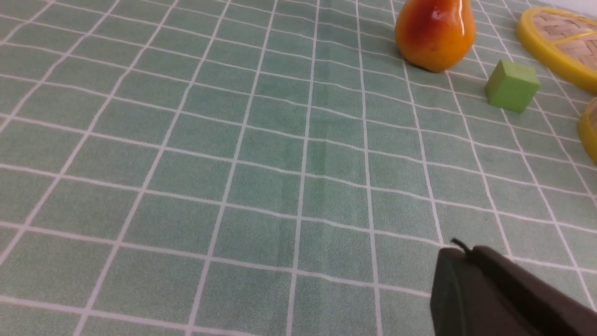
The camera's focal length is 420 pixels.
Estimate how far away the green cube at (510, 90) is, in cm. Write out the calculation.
Real size ≈ 4.7 cm
Endpoints: (504, 109), (521, 63)
Size in pixels = √((521 − 504)² + (109 − 63)²) = 49 px
Distance = focal length × real size ÷ size in pixels = 420 × 4.7 ÷ 49 = 40.3 cm
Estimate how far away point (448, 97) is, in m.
0.41
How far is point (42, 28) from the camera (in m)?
0.35
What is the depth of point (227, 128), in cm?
31.0
